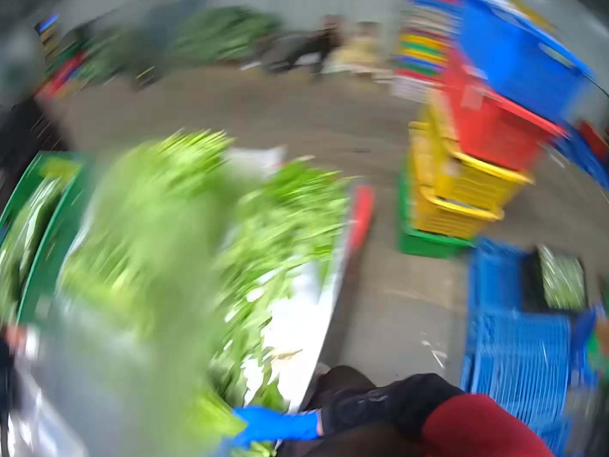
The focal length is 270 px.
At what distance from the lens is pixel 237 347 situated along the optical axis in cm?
56.4

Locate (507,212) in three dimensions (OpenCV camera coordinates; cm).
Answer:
(99.3, -8.5, 100.9)

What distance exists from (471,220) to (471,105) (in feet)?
2.222

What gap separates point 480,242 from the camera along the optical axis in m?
1.223

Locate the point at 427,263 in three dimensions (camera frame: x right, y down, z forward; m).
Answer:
(0.752, 0.210, 1.482)

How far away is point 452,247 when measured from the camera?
4.446 feet

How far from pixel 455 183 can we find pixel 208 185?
3.153 feet

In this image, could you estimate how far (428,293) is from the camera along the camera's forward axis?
1.386 metres

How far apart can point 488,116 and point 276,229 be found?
29.99 inches

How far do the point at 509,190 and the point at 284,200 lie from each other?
100.8cm

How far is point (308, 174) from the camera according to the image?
836 mm

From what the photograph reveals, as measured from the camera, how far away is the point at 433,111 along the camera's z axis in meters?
0.932

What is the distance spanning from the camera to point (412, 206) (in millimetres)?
1299

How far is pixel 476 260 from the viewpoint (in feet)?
4.192

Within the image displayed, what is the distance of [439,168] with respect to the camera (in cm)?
99.8

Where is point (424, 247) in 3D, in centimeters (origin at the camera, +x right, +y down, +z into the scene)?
(69.7, 10.5, 142.6)
